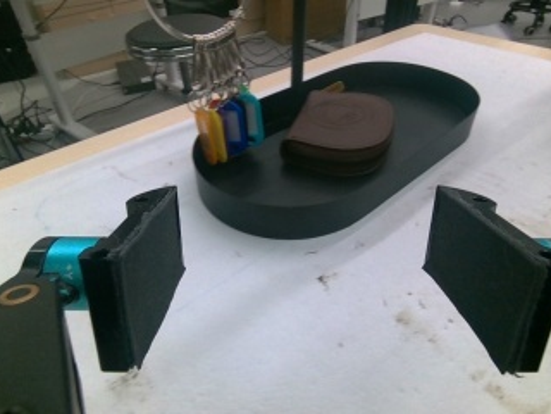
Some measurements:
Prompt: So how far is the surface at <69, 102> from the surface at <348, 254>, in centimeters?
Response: 207.7 cm

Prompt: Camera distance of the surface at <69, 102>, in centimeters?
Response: 190.7 cm

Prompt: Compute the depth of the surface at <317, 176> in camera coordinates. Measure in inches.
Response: 12.2 in

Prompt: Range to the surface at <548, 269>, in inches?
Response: 2.7 in

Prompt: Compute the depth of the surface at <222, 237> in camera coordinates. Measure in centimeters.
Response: 26.1 cm

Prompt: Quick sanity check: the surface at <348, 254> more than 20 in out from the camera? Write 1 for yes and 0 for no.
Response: 0

